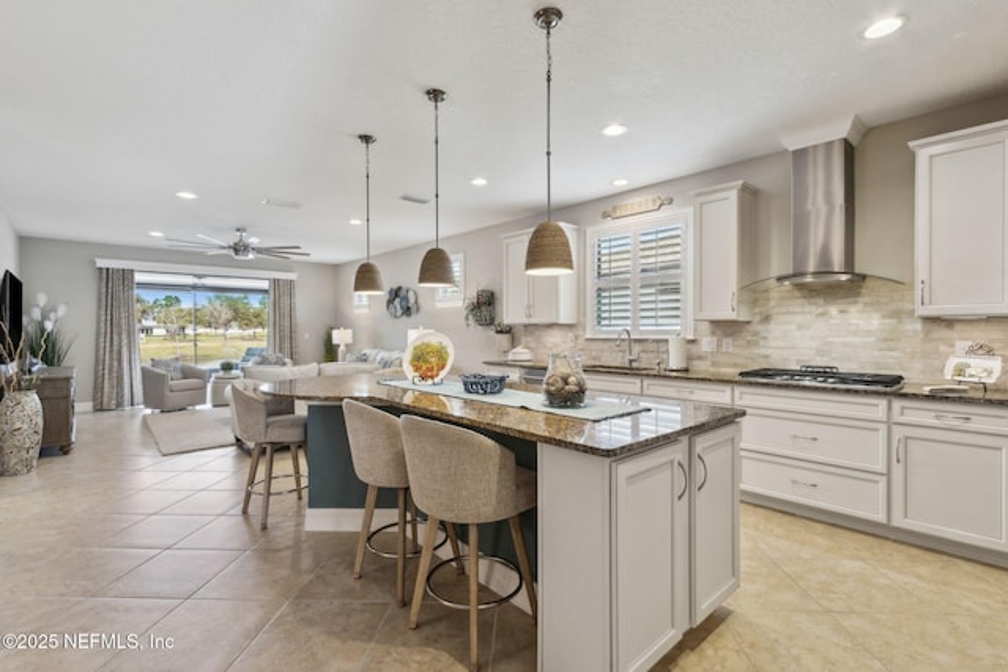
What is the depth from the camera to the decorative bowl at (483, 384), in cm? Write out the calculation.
Opposite edges: (461, 382), (505, 385)
Real span across the line of sight ≈ 24.4 cm
Apparent span = √((505 - 461)² + (385 - 382)²) = 44 px
Focal length ≈ 480 px
Distance from the camera = focal length · real span / apparent span = 480 · 24.4 / 44 = 266.2 cm
